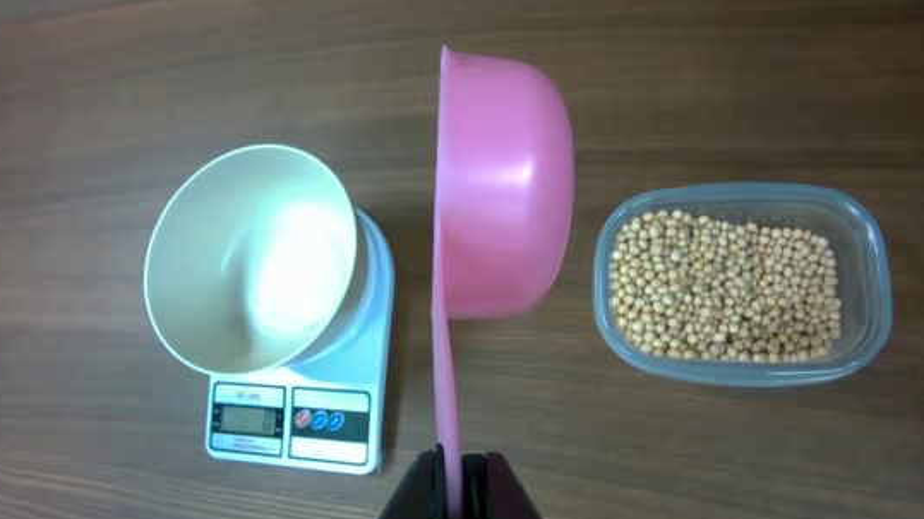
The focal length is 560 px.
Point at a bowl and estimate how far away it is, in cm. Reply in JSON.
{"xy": [813, 208], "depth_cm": 33.4}
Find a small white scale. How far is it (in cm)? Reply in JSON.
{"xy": [294, 417], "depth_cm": 43.5}
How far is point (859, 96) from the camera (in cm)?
40.4
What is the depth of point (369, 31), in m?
0.54
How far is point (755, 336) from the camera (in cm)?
34.6
